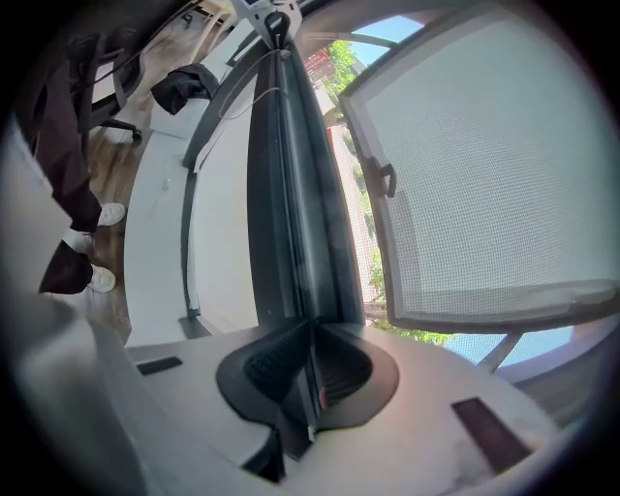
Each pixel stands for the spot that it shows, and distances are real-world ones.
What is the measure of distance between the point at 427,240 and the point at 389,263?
0.341ft

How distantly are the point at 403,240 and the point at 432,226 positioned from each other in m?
0.079

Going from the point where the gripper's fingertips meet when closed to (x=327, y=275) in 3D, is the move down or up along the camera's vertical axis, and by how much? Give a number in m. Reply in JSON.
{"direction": "up", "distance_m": 0.030}

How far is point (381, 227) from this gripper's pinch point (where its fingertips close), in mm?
319

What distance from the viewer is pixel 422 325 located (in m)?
0.255

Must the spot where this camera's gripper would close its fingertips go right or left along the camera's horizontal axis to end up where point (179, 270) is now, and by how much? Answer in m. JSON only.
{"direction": "left", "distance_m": 0.684}

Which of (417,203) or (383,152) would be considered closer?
(417,203)

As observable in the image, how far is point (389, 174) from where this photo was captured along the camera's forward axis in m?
0.338

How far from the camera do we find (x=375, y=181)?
0.358m

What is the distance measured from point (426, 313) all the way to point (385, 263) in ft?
0.530

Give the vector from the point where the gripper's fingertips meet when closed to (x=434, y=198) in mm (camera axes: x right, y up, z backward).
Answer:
(285, 157, -155)

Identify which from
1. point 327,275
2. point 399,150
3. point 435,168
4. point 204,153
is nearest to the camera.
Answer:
point 327,275

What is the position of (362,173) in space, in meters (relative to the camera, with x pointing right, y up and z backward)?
(0.147, 0.198, -0.373)

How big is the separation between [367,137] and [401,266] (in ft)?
1.321

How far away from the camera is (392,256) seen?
33.7cm

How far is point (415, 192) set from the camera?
29.7 centimetres

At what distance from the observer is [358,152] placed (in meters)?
0.376

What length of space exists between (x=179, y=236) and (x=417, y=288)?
103.8 centimetres

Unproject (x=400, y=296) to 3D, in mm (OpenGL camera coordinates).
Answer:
(231, -134, -327)

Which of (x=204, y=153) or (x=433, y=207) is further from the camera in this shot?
(x=204, y=153)

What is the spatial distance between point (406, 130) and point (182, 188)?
107.8 cm

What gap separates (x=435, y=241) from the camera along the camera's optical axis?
0.267 m

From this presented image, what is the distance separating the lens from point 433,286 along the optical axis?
26.9 centimetres

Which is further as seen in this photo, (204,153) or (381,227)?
(204,153)

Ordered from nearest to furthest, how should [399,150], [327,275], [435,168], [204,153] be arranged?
[327,275] < [435,168] < [399,150] < [204,153]

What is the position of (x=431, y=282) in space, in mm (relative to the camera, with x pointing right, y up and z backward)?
(278, -87, -273)

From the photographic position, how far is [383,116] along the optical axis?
12.87 inches
